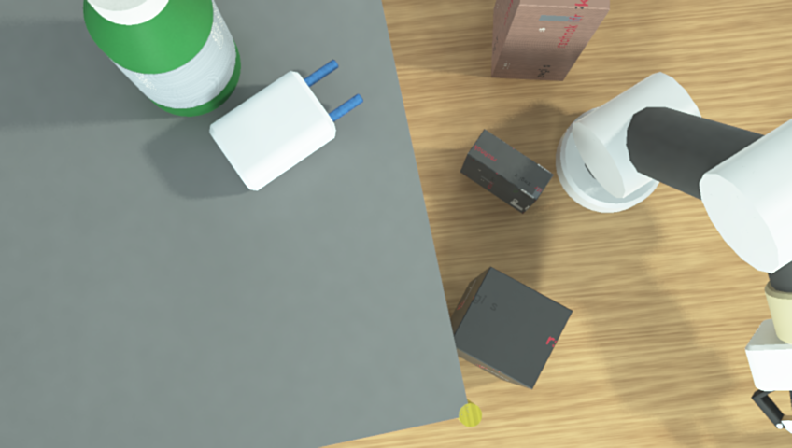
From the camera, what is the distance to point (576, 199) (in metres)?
0.911

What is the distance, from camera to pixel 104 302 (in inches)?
16.04

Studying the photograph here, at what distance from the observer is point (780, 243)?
22.80 inches

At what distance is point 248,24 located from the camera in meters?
0.424

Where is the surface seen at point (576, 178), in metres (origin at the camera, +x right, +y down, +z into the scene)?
(0.173, -0.043, 0.892)

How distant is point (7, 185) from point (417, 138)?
1.828 ft

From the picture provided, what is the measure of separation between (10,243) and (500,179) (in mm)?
515

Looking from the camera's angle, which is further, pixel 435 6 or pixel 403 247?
pixel 435 6

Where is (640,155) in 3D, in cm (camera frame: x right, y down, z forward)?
(19.7, -5.5, 74.8)

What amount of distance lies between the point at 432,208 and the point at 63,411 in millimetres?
560

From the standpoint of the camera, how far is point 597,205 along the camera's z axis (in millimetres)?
893

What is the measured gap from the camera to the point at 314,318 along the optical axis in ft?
1.336

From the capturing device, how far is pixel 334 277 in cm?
41.0

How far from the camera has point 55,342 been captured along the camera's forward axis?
15.95 inches

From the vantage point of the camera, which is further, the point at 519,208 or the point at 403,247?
the point at 519,208

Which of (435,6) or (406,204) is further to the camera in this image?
(435,6)

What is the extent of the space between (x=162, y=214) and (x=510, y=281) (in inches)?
14.42
